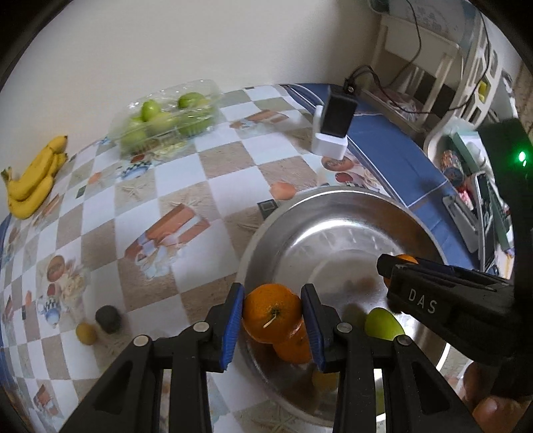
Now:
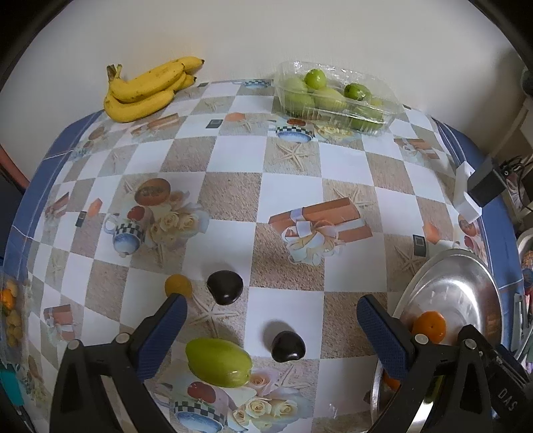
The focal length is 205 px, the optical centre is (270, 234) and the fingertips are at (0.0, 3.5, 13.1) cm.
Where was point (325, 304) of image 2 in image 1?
[184, 304]
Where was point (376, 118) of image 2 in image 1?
[203, 116]
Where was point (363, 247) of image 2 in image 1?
[203, 239]
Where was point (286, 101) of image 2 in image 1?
[123, 145]
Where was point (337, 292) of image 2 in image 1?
[191, 289]
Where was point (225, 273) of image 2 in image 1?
[102, 310]
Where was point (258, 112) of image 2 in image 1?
[110, 164]
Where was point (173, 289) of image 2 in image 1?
[82, 336]
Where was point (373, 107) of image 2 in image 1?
[198, 108]
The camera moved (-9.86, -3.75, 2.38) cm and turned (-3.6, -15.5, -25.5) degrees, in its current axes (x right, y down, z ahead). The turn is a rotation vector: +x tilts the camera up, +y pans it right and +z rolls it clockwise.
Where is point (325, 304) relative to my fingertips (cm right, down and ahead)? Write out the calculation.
In image 1: (184, 304)
Lens distortion: too large to triangulate
Depth ≈ 16.9 cm
Right of the camera ≈ 4.9 cm
Down from the camera ≈ 6.2 cm
From the fingertips = (right, down, depth) - fingertips = (4.9, 6.2, 16.9) - (0.0, 3.5, 13.1) = (4.9, 2.7, 3.8) cm
Would the fingertips close on that exact spot? no
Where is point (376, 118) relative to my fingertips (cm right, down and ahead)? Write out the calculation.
In image 1: (203, 116)
Lens distortion: too large to triangulate
Depth ≈ 22.2 cm
Right of the camera ≈ 14.7 cm
Down from the camera ≈ -16.1 cm
From the fingertips = (right, down, depth) - fingertips = (14.7, -16.1, 22.2) - (0.0, 3.5, 13.1) = (14.7, -19.6, 9.1) cm
Would the fingertips close on that exact spot? no
